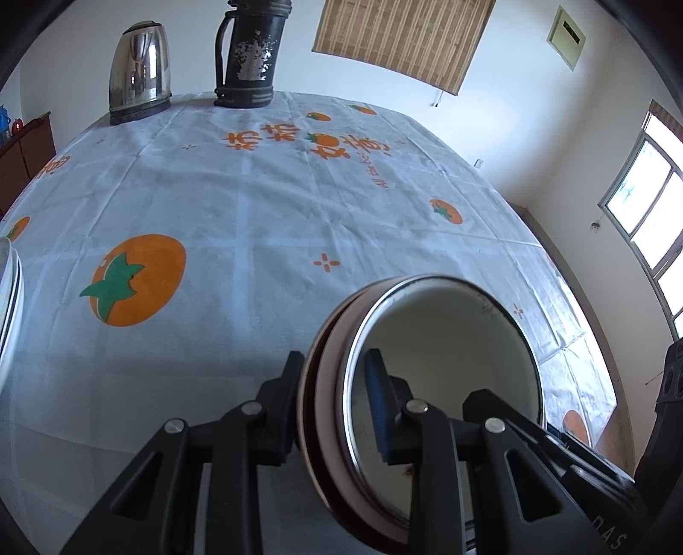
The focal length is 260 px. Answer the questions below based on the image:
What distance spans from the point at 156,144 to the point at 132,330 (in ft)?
1.036

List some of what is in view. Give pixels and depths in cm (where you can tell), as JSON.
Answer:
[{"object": "tablecloth", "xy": [239, 222], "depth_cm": 21.6}, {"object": "kettle", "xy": [139, 86]}, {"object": "dark flask", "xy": [250, 56]}]

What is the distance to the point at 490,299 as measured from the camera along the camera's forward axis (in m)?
0.112

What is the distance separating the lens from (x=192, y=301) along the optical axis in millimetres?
161

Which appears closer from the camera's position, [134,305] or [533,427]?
[533,427]

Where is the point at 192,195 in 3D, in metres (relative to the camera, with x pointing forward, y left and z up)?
(0.225, 0.144, 0.098)

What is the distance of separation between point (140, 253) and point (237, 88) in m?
0.452

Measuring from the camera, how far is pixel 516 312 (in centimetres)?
24.0

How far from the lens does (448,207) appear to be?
33.5cm

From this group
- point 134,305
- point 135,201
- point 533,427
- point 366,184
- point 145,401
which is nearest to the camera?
point 533,427

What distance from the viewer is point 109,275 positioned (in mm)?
152

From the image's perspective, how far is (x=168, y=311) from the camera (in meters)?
0.152

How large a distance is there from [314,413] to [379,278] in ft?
0.518

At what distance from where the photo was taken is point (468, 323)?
0.120 metres

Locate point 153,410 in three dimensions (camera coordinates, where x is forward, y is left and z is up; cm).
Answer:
(11.3, 10.5, -6.9)

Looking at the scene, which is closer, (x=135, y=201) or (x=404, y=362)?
(x=404, y=362)

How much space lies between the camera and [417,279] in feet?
0.351

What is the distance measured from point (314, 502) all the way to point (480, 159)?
280.1 centimetres
